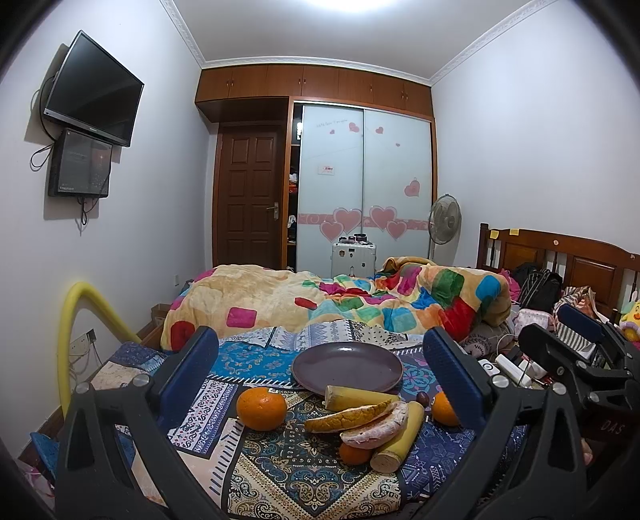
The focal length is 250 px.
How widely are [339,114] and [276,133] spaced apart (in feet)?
2.918

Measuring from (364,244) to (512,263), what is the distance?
1.197 m

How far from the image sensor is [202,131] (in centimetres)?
230.7

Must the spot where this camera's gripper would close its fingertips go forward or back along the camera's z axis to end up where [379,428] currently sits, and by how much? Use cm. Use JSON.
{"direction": "forward", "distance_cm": 7.7}

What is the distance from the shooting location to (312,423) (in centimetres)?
24.6

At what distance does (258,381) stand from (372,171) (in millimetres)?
2246

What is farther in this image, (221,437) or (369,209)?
(369,209)

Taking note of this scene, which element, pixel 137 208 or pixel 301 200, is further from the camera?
pixel 301 200

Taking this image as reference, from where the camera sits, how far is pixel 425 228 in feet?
7.798

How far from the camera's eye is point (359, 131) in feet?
7.187

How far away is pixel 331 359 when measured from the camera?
451mm

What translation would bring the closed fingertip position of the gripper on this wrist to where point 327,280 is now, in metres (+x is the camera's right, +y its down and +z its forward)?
(0.034, 0.083, 1.162)

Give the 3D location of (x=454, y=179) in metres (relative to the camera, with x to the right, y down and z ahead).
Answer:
(1.265, -0.744, 2.005)

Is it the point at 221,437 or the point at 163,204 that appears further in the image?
the point at 163,204

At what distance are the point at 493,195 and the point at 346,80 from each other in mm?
1808

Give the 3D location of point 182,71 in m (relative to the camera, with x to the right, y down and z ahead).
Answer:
(-1.255, -1.691, 1.473)

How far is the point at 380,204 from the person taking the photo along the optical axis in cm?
231.1

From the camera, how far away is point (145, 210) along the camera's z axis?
4.625 ft

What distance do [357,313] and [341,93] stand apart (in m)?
2.242

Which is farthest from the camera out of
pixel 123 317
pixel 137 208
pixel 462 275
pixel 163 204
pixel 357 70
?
pixel 357 70

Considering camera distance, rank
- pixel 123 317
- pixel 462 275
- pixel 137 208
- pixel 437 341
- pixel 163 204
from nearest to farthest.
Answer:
1. pixel 437 341
2. pixel 462 275
3. pixel 123 317
4. pixel 137 208
5. pixel 163 204

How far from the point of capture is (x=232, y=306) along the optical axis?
2.501 ft

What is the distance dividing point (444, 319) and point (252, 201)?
2.524 metres

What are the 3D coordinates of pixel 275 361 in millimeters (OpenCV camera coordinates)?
(-89, 200, 440)

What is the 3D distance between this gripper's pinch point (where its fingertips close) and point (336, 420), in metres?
0.178

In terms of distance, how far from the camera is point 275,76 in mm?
1979

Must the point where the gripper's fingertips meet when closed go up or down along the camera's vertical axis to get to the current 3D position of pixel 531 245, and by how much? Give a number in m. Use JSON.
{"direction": "up", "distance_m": 0.112}
